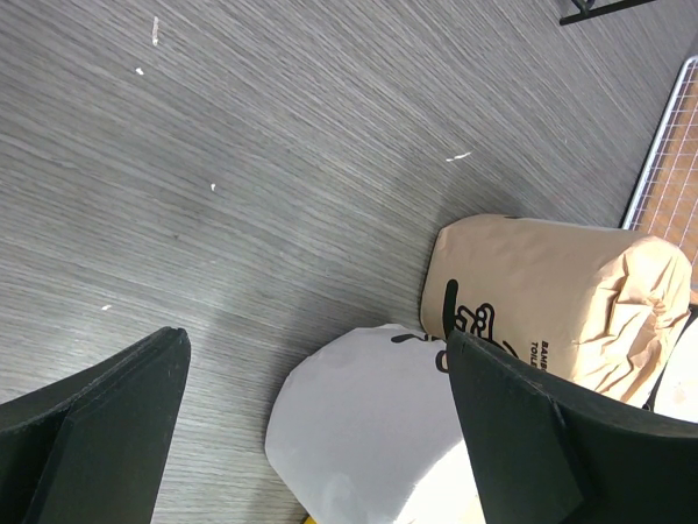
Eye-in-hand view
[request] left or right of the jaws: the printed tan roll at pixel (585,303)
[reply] Right.
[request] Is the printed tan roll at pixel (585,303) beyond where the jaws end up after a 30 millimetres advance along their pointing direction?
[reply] Yes.
